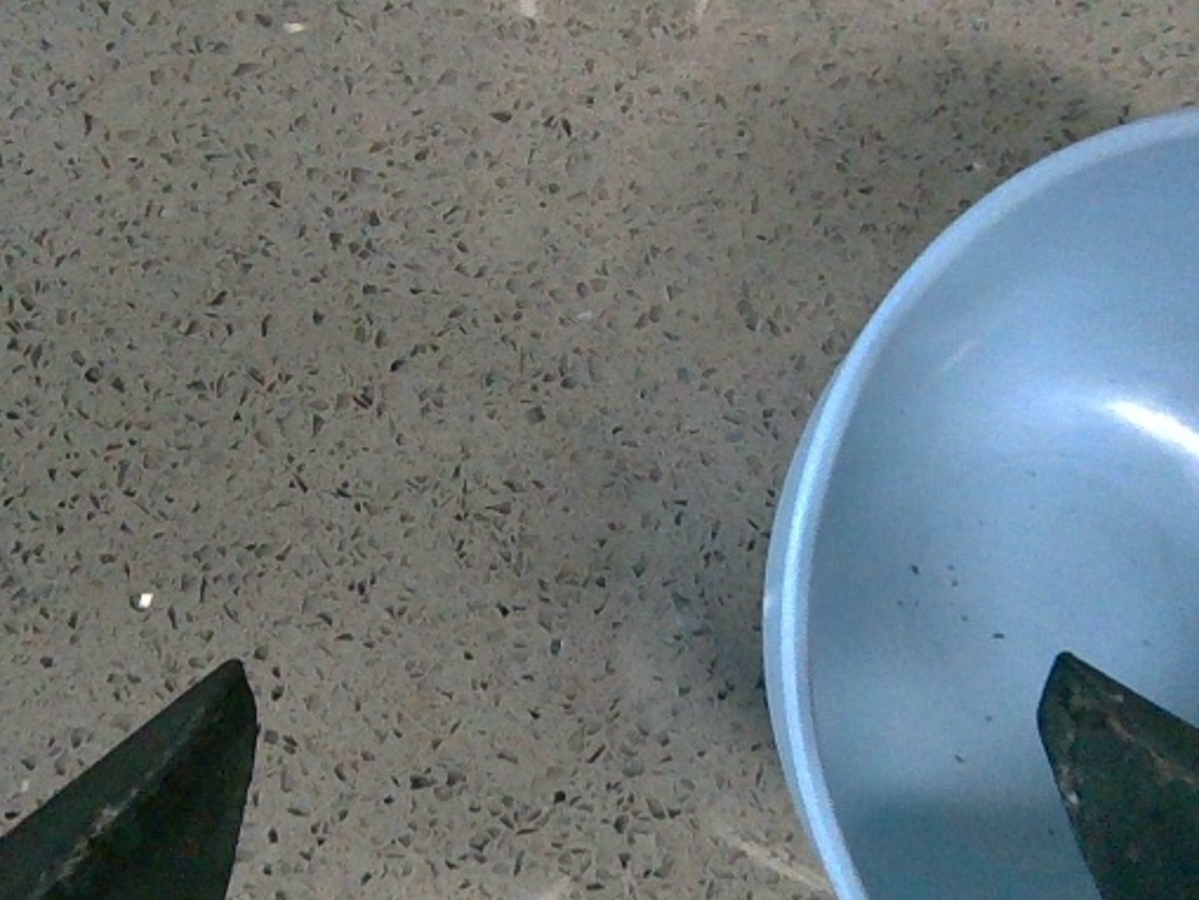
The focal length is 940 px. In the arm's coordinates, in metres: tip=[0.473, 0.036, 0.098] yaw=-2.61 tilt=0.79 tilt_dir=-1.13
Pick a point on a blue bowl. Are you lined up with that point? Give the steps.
Blue bowl: at (1049, 460)
Where the gripper would land if lowered vertically: (562, 706)
Error right in the image: about 0.087 m
Error up in the image: about 0.045 m
Image right, in the arm's axes = (cos(yaw), sin(yaw)) = (cos(-2.61), sin(-2.61)) = (-0.862, -0.507)
Image up, in the arm's axes = (-sin(yaw), cos(yaw)) = (0.507, -0.862)
Move = error right * image right + error up * image up = 0.087 * (-0.862, -0.507) + 0.045 * (0.507, -0.862) = (-0.052, -0.083) m
Goal = tip + move = (0.473, 0.036) + (-0.052, -0.083) = (0.421, -0.047) m
Length of the move = sqrt((-0.052)^2 + (-0.083)^2) = 0.098 m
Lined up (within 0.02 m)? 0.098 >= 0.02, so no
